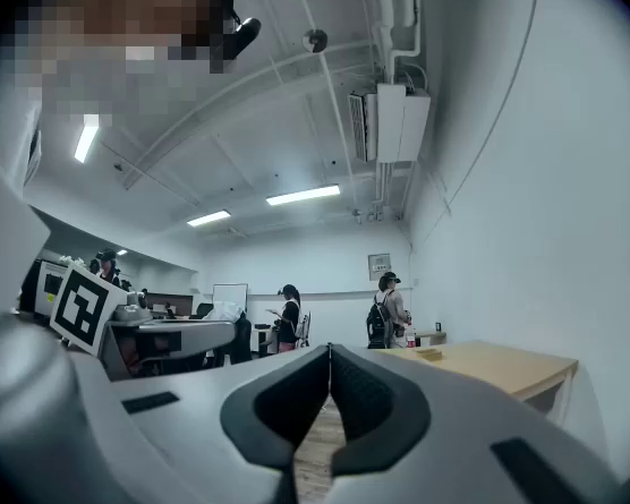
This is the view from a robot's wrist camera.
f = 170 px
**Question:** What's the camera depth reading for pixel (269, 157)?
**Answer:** Pixel (269, 157) sits about 2.71 metres away.

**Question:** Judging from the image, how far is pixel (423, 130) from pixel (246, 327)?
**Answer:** They're about 2.82 metres apart.

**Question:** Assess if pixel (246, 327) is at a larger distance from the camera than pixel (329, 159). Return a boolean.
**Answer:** False

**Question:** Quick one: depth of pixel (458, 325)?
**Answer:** Maybe 1.42 metres.

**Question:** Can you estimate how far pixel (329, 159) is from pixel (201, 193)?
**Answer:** It comes to 2.91 metres.

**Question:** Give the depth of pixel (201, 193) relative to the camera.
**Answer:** Looks like 3.45 metres.

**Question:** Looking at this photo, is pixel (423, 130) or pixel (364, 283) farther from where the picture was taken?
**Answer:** Pixel (364, 283) is the farther one.

